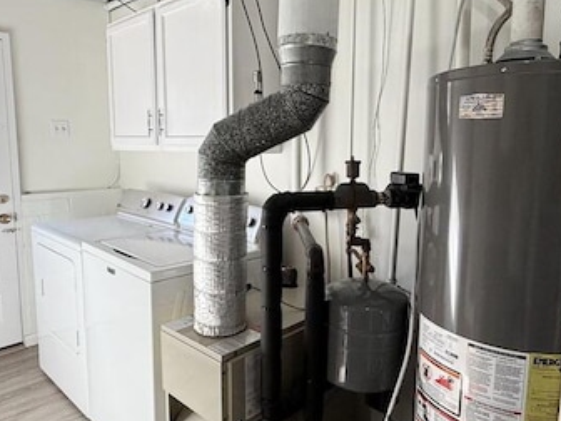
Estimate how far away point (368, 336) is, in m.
1.305
